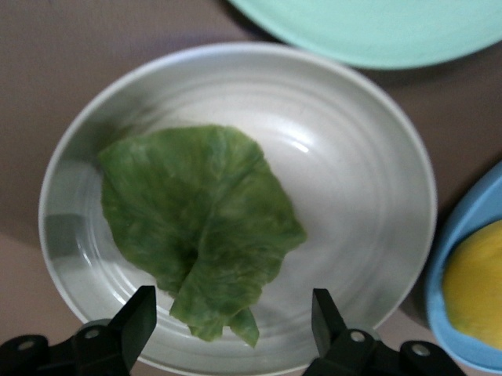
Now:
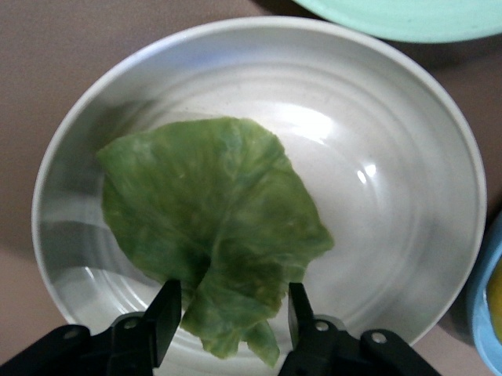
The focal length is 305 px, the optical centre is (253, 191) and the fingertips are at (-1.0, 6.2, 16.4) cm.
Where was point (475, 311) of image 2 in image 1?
[430, 297]
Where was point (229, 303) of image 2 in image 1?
[215, 291]
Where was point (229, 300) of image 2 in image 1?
[215, 289]
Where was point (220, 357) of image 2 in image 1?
[206, 340]
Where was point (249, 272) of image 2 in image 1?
[232, 262]
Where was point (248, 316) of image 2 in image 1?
[232, 304]
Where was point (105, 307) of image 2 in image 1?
[101, 293]
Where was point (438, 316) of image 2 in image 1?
[398, 301]
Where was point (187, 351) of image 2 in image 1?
[175, 334]
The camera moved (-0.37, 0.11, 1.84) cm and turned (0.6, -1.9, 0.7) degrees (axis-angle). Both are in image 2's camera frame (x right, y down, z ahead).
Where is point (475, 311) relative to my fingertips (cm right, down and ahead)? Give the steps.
In image 1: (430, 297)
Lens distortion: small
Corrected for the turn = (430, 297) rotated by (-0.6, 1.9, -0.7) degrees = (446, 301)
Disparity in x = 446 - 475 = -29 px
Pixels from centre = 446 - 253 = 193 px
Depth = (focal length * move right - pixels from centre * move ahead) / disparity = (305 * (-0.37) - 193 * 1.84) / (-29) = (-112.85 - 355.12) / (-29) = -467.97 / (-29) = 16.1 cm
Right of the camera ~ 11.9 cm
Down from the camera ~ 6.4 cm
Offset = (right, down, depth) - fingertips = (11.9, 6.4, 16.1) - (-1.0, 6.2, 16.4) = (12.9, 0.2, -0.3) cm
Would closing now pinch that exact spot? no
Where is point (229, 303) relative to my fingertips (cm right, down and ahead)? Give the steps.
In image 1: (215, 291)
Lens distortion: small
Corrected for the turn = (215, 291) rotated by (-0.6, 1.9, -0.7) degrees = (226, 295)
Disparity in y = 295 - 303 = -8 px, too small to triangulate
Depth by eye ~ 14.9 cm
Right of the camera = (x - centre x) * depth / focal length = (229 - 253) * 14.9 / 305 = -1.2 cm
Down from the camera = (y - centre y) * depth / focal length = (303 - 191) * 14.9 / 305 = 5.5 cm
Offset = (right, down, depth) - fingertips = (-1.2, 5.5, 14.9) - (-1.0, 6.2, 16.4) = (-0.2, -0.7, -1.5) cm
Would closing now pinch that exact spot? yes
